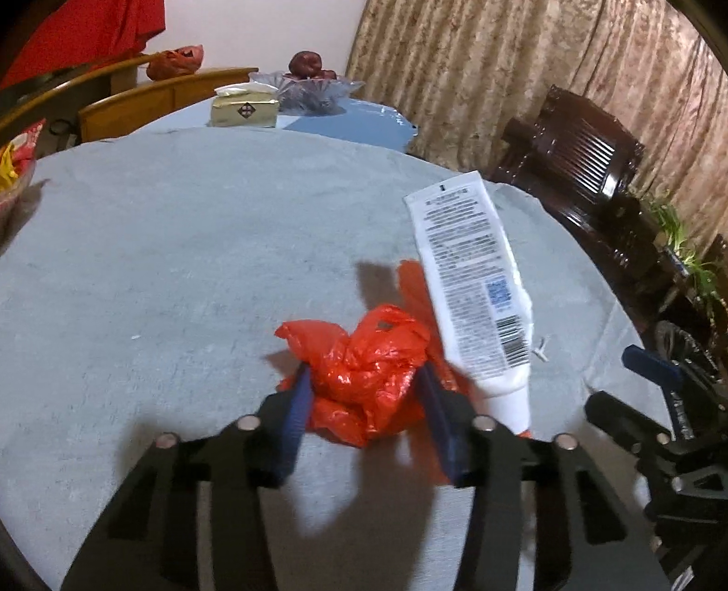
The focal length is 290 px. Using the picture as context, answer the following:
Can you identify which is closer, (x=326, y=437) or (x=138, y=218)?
(x=326, y=437)

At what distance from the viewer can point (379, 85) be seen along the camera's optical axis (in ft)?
5.952

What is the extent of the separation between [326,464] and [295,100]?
0.626 meters

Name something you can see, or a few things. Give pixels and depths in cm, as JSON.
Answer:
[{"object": "grey tablecloth", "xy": [179, 256], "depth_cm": 17.6}, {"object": "crumpled red plastic bag", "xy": [365, 372], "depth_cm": 11.0}, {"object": "white tube", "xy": [472, 293], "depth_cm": 12.8}]

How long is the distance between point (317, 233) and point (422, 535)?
21.4 cm

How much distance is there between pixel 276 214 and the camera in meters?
0.230

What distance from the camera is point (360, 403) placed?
0.110m

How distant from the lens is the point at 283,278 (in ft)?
0.600

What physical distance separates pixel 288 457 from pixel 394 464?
0.220ft

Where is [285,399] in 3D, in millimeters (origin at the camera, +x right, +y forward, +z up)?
(-26, 87, -34)

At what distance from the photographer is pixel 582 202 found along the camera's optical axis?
1.254 meters

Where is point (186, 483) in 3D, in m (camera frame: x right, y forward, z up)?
(-0.048, 0.053, -0.050)

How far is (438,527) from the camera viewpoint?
3.79 inches

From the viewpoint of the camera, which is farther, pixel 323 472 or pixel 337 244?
pixel 337 244

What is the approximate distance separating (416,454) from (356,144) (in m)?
0.408

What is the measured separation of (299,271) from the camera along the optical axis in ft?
0.622

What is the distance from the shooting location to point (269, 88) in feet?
1.234
